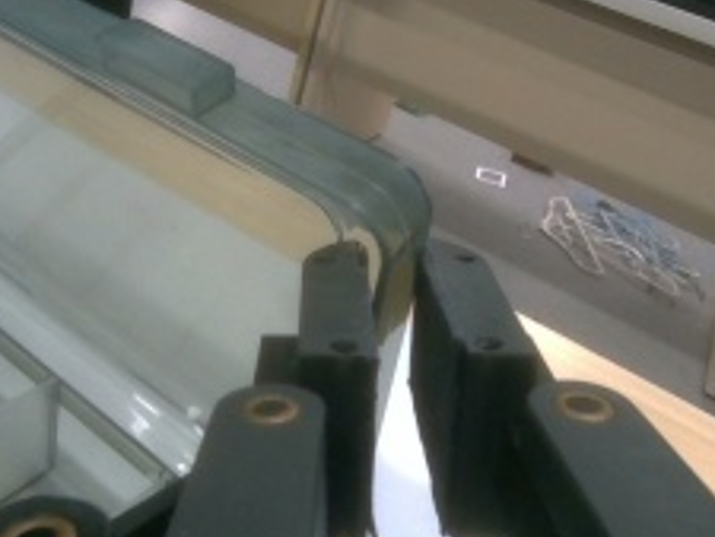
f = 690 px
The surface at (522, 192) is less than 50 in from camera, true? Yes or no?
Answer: No
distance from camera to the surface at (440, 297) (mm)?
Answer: I'd say 91 mm.
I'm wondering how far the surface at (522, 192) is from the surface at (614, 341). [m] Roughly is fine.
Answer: About 0.71 m.
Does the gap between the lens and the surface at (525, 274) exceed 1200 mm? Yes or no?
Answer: Yes
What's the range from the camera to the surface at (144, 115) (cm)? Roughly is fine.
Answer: Close to 14 cm.
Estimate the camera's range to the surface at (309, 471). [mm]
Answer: 61 mm or so.
